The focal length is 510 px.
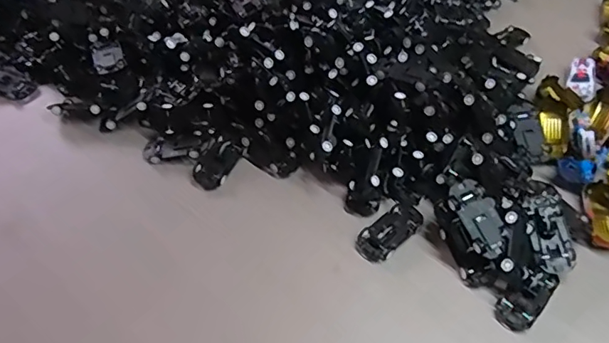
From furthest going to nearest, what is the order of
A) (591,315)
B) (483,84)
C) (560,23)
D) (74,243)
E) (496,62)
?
(560,23) → (496,62) → (483,84) → (74,243) → (591,315)

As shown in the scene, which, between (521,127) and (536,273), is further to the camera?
(521,127)

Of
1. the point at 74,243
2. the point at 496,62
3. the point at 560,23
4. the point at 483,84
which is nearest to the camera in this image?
the point at 74,243

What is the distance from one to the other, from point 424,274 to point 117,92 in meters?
0.35

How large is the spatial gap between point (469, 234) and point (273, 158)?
18.6 cm

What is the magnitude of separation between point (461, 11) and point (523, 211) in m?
0.23

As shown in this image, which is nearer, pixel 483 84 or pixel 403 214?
pixel 403 214

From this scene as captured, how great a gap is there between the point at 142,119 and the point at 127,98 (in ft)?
0.09

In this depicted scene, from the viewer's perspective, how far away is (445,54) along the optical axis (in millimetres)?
500

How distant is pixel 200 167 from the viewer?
47.0cm

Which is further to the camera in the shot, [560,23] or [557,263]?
[560,23]

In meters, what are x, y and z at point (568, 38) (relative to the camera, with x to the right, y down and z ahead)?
(0.331, -0.167, 0.635)

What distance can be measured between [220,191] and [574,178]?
0.33 m

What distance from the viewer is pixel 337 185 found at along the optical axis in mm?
470

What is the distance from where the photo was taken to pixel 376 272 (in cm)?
41.6

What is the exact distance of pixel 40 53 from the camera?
1.773ft

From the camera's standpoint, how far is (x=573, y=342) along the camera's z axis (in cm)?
38.8

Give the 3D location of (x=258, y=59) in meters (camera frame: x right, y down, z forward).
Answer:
(-0.042, -0.102, 0.460)

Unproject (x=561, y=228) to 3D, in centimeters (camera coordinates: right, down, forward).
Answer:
(21.1, 4.7, 41.6)

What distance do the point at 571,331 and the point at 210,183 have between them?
0.32 m

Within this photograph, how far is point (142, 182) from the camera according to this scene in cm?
46.9

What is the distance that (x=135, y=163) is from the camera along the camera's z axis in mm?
482

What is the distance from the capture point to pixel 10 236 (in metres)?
0.45
